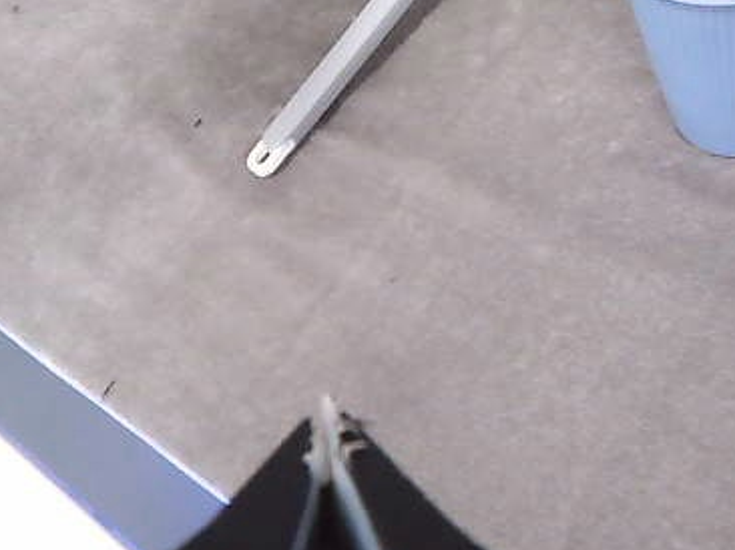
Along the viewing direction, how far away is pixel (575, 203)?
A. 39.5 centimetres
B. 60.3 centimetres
A
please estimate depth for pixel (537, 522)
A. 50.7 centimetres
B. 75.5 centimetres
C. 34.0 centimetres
C
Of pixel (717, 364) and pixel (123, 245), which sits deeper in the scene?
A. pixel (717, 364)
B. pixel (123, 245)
B
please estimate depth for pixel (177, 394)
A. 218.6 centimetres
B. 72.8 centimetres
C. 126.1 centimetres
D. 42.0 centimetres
D
